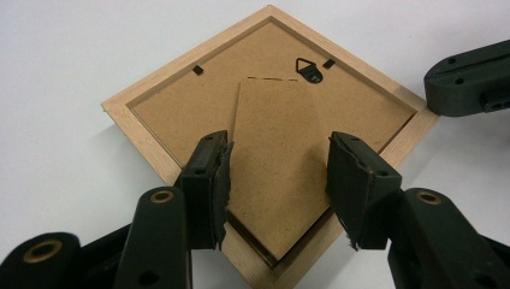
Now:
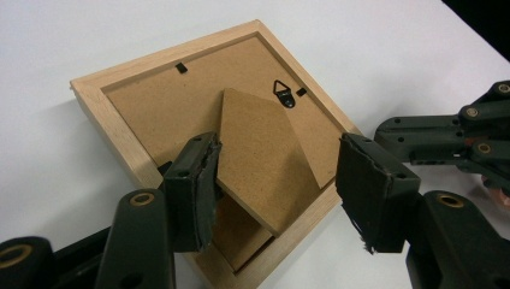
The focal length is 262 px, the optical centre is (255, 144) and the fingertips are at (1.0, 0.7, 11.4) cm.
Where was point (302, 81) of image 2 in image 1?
[327, 52]
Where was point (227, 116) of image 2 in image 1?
[244, 106]
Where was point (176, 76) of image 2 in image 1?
[193, 78]
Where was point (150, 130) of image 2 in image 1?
[173, 133]
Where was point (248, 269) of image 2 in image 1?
[289, 262]
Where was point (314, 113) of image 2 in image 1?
[347, 82]
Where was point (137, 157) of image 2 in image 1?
[161, 160]
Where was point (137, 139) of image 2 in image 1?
[160, 143]
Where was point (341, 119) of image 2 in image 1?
[381, 82]
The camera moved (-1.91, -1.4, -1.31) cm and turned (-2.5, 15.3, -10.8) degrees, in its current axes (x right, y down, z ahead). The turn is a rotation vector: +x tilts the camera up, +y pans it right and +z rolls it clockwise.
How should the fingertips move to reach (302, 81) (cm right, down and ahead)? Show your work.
Same point in image 1: (327, 52)
Lens distortion: small
With the camera's turn undone = (327, 52) rotated by (2.5, -15.3, 10.8) degrees = (273, 52)
Shift in x = 273 - 302 = -29 px
Pixels from centre = 273 - 255 = 18 px
Depth = (focal length × move right - pixels from centre × move ahead) / shift = (262 × (-1.91) - 18 × (-1.31)) / (-29) = (-500.42 - (-23.58)) / (-29) = -476.84 / (-29) = 16.4 cm
Right of the camera = (x - centre x) × depth / focal length = (302 - 255) × 16.4 / 262 = 2.9 cm
Down from the camera = (y - centre y) × depth / focal length = (81 - 144) × 16.4 / 262 = -3.9 cm
Offset = (right, down, depth) - fingertips = (2.9, -3.9, 16.4) - (1.0, 0.7, 11.4) = (1.9, -4.6, 5.0) cm
Is that point where the fingertips would close? no
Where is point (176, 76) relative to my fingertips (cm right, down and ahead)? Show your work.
Same point in image 1: (193, 78)
Lens distortion: small
With the camera's turn undone = (193, 78) rotated by (2.5, -15.3, 10.8) degrees = (128, 39)
Shift in x = 128 - 176 = -48 px
Pixels from centre = 128 - 255 = -127 px
Depth = (focal length × move right - pixels from centre × move ahead) / shift = (262 × (-1.91) - (-127) × (-1.31)) / (-48) = (-500.42 - 166.37) / (-48) = -666.79 / (-48) = 13.9 cm
Right of the camera = (x - centre x) × depth / focal length = (176 - 255) × 13.9 / 262 = -4.2 cm
Down from the camera = (y - centre y) × depth / focal length = (76 - 144) × 13.9 / 262 = -3.6 cm
Offset = (right, down, depth) - fingertips = (-4.2, -3.6, 13.9) - (1.0, 0.7, 11.4) = (-5.2, -4.3, 2.5) cm
Is that point where the fingertips would close? no
